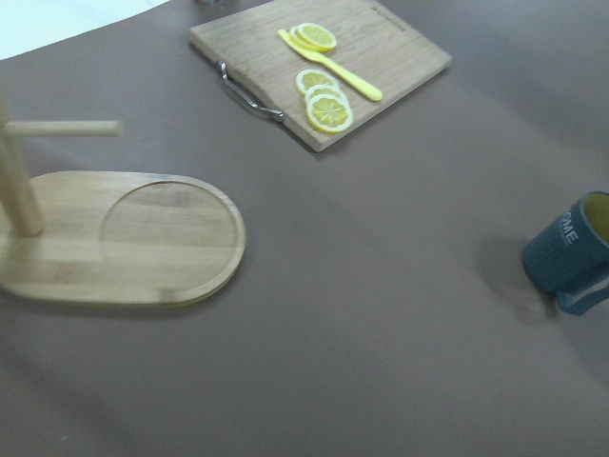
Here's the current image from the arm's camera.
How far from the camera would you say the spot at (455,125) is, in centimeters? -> roughly 63 cm
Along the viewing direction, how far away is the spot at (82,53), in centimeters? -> roughly 52 cm
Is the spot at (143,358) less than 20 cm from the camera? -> no
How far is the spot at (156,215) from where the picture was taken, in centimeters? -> roughly 41 cm
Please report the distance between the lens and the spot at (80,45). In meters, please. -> roughly 0.53 m
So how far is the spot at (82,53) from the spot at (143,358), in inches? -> roughly 15 in
